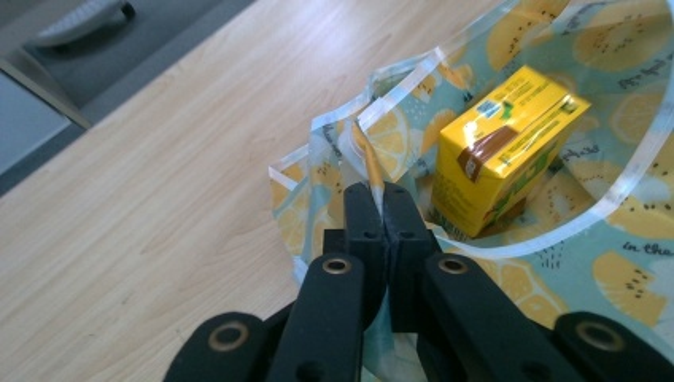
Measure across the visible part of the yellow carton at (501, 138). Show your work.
True size: about 10.0 cm
Endpoints: (444, 214), (548, 79)
Size in the image = sqrt((548 - 444)^2 + (214 - 79)^2) = 170 px
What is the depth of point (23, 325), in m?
0.29
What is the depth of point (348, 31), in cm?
38.2
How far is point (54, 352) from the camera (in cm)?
27.5
